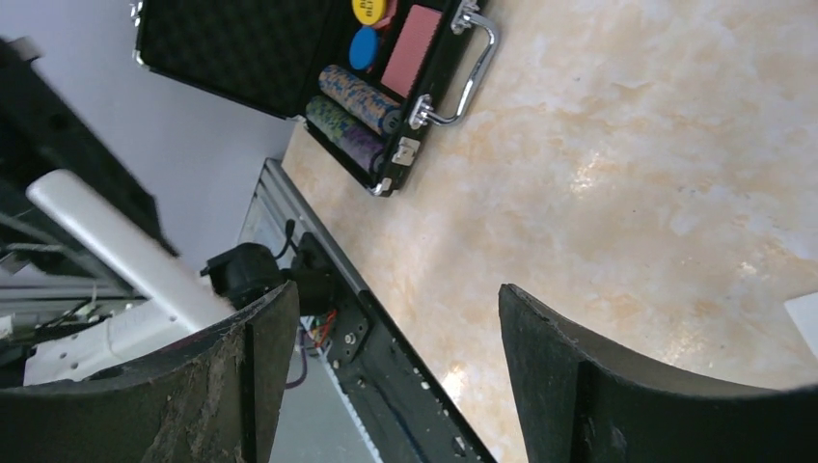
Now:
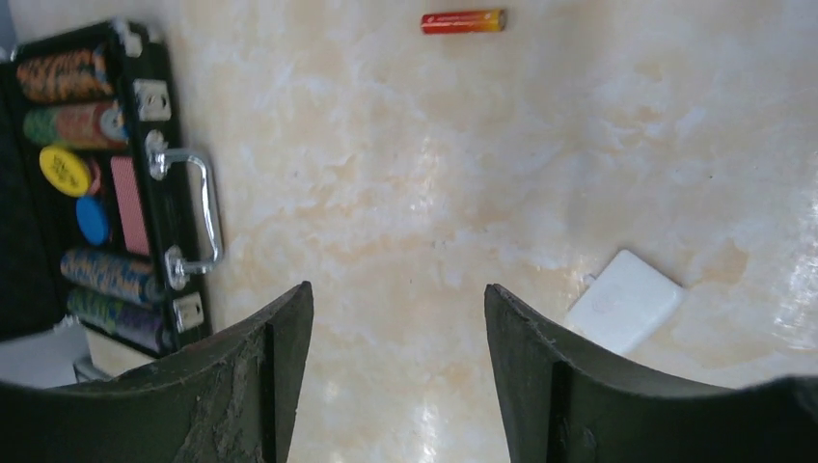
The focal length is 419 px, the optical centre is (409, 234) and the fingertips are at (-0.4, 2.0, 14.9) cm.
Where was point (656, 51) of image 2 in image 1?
out of view
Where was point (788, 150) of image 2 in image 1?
out of view
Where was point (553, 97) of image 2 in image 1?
out of view
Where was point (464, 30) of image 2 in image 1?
out of view
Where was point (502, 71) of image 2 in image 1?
out of view
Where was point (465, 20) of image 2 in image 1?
out of view
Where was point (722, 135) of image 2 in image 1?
out of view
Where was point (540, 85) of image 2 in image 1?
out of view
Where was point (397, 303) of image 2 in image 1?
[607, 224]
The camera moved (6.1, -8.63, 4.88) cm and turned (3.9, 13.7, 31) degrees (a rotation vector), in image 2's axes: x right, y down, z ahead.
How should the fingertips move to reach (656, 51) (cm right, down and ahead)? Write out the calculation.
In image 1: out of view, so can't triangulate
Depth ≈ 17.8 cm
Right of the camera ≈ 10.7 cm
Down from the camera ≈ -7.9 cm
From the fingertips = (right, down, depth) - fingertips = (10.7, -7.9, 17.8) - (-0.4, 2.0, 14.9) = (11.1, -9.9, 2.9) cm
Between the fingers? no
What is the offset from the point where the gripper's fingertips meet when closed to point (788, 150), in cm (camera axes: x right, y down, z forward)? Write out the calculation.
In image 1: out of view, so can't triangulate
Depth ≈ 16.4 cm
Right of the camera ≈ 15.1 cm
Down from the camera ≈ -3.3 cm
From the fingertips = (right, down, depth) - fingertips = (15.1, -3.3, 16.4) - (-0.4, 2.0, 14.9) = (15.5, -5.3, 1.5) cm
Between the fingers? no
